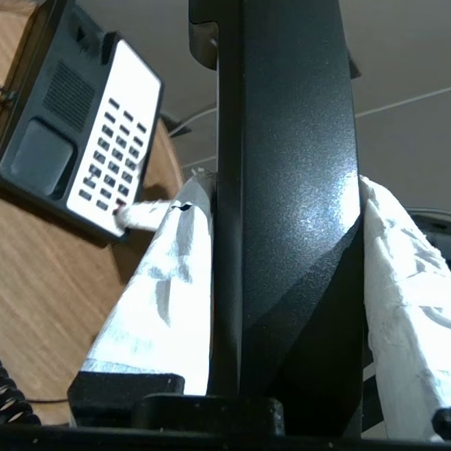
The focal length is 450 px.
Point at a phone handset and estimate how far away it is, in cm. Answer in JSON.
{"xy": [286, 184], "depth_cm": 9.8}
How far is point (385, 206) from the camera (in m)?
0.097
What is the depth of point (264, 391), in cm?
8.8
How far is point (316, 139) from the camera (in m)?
0.103
